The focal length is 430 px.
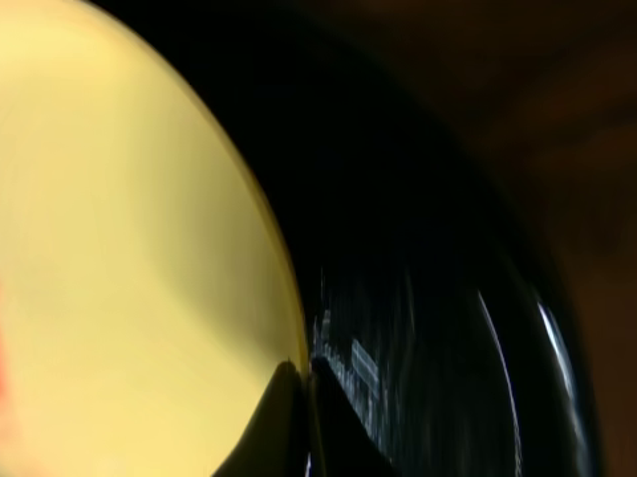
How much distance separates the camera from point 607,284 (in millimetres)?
137

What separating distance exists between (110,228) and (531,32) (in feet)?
0.456

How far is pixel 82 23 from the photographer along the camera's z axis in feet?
0.392

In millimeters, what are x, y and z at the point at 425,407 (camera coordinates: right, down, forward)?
(35, 56, 145)

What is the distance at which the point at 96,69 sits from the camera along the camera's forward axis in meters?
0.121

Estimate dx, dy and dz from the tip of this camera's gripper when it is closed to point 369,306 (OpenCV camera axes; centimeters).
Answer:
(2.3, -1.2, 4.7)

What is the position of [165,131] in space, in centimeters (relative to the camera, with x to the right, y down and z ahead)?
(-4.5, -3.1, 12.3)

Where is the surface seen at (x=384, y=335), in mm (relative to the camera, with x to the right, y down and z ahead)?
(21, 32, 143)

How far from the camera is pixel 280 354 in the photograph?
11.9 centimetres

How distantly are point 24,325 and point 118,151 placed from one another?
2.77 inches

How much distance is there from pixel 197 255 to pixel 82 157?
0.046 metres

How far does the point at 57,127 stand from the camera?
0.414 ft

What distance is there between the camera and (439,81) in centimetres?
13.3

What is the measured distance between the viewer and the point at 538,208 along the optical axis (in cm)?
13.5

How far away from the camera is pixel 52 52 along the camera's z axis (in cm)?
12.2

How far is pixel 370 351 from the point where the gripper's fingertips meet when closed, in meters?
0.055

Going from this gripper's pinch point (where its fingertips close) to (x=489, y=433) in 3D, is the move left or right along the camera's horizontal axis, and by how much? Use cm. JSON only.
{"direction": "right", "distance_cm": 6.2}

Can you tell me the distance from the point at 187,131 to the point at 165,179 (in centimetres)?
1.6

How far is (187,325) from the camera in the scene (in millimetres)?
129

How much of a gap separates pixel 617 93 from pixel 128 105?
14.3cm

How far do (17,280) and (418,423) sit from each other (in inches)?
5.62

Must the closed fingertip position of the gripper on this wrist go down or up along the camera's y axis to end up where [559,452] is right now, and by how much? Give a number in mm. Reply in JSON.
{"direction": "down", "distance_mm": 35}
